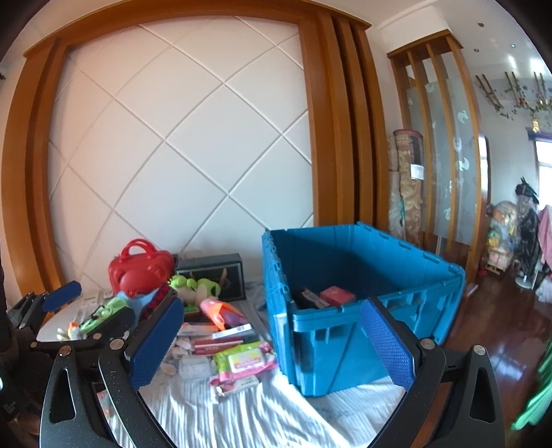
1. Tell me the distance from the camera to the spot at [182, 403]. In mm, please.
Roughly 342 mm.
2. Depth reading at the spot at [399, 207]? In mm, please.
Roughly 1198 mm.
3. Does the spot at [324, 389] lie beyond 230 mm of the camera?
Yes.
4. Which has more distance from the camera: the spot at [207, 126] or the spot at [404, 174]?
The spot at [404, 174].
